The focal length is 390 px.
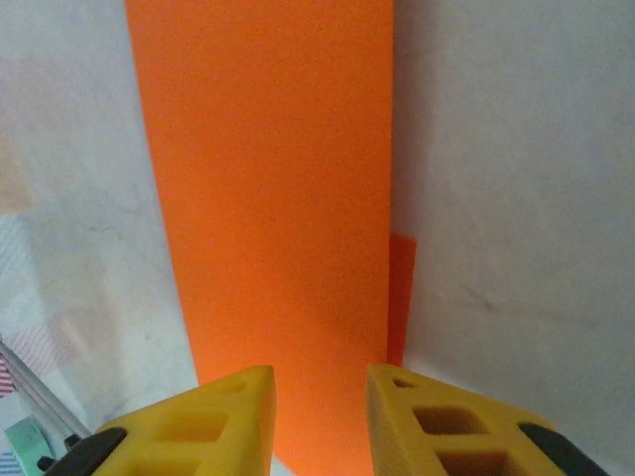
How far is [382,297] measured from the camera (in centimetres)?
9.9

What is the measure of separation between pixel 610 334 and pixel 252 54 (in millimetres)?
100

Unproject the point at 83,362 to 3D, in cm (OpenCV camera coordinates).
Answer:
(-17.5, 9.4, 29.4)

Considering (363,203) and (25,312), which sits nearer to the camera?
(363,203)

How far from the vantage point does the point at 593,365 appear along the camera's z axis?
75 mm

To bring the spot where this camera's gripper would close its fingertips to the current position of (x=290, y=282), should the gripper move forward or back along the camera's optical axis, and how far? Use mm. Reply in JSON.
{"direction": "forward", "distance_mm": 26}

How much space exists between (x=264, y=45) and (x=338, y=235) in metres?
0.051

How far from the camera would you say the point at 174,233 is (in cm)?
15.1

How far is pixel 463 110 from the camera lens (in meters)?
0.074

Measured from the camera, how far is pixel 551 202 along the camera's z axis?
0.231 ft

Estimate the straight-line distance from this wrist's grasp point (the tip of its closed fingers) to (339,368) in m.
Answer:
0.025

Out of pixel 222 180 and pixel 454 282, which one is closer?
pixel 454 282

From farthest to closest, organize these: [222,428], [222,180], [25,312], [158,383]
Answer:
[25,312]
[158,383]
[222,180]
[222,428]

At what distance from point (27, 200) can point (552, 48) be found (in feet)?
0.961

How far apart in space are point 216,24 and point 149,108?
4.6 cm

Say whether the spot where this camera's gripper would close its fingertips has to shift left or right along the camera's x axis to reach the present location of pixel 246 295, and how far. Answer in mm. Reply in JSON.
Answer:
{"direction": "left", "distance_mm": 24}

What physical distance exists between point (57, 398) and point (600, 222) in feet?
1.602

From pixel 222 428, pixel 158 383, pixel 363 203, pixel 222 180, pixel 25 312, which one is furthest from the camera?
pixel 25 312

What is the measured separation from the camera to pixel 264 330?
135 millimetres

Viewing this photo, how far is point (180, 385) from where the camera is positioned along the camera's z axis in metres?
0.199

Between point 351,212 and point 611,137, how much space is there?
0.052 metres

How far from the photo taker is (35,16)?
16.3cm

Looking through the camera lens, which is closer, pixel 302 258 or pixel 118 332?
pixel 302 258

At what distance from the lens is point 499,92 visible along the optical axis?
0.070 metres

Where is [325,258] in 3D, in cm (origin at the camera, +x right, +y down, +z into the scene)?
(0.4, 0.5, 10.6)

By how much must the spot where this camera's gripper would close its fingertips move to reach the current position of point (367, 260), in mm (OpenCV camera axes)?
(12, -30, 5)

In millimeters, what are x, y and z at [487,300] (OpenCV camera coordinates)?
(38, 13, 84)
